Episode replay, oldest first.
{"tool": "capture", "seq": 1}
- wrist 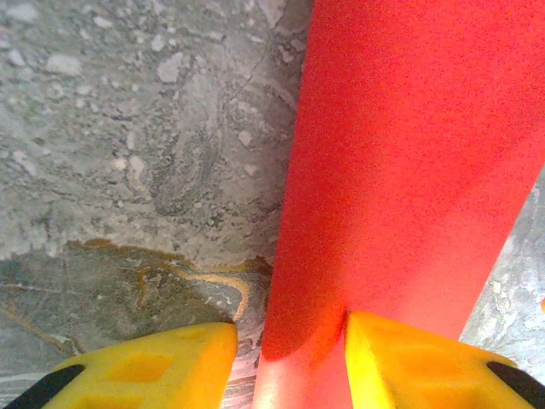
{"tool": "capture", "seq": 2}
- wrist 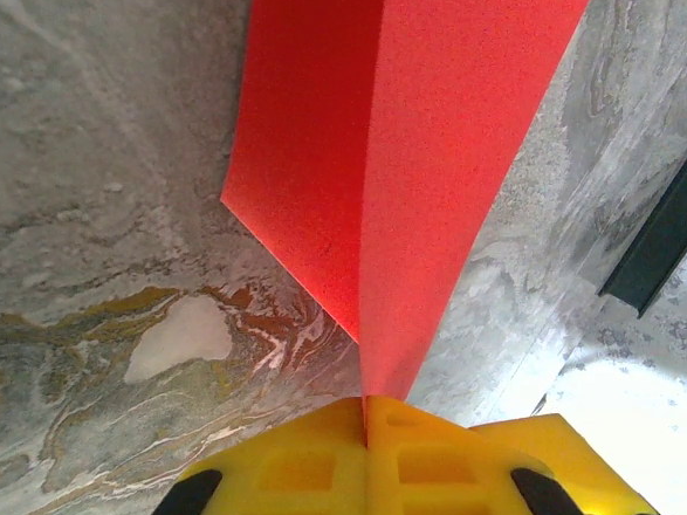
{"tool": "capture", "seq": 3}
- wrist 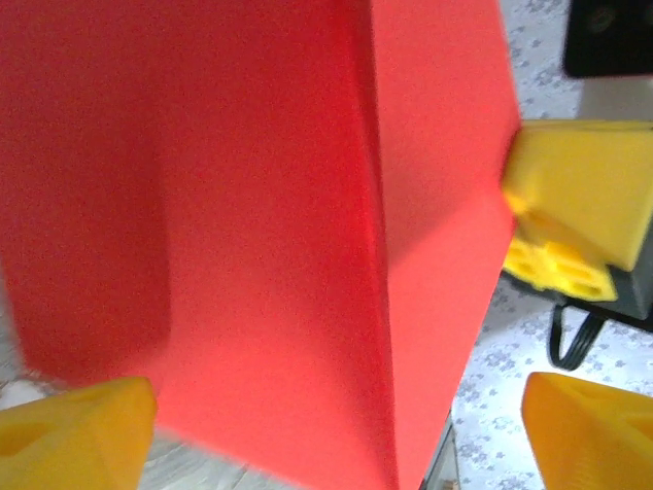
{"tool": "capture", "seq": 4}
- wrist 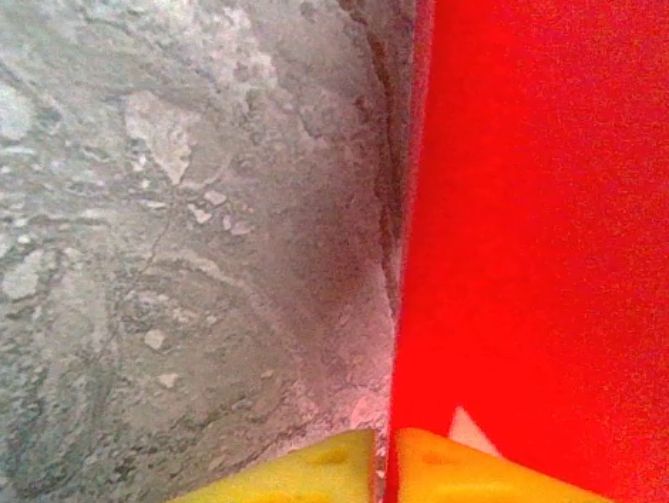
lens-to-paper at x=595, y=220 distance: 7.7 centimeters
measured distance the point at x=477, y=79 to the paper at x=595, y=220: 2.8 centimeters
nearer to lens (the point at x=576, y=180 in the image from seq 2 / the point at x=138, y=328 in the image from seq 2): The point at x=138, y=328 in the image from seq 2
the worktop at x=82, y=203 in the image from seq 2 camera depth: 5.9 centimeters
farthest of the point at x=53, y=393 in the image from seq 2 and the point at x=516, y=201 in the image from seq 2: The point at x=516, y=201 in the image from seq 2
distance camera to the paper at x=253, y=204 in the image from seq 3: 9.1 centimeters
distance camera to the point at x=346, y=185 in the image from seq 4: 9.0 centimeters
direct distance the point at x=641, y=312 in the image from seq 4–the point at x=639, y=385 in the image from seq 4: 1.1 centimeters
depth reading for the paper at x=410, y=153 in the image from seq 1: 8.0 centimeters
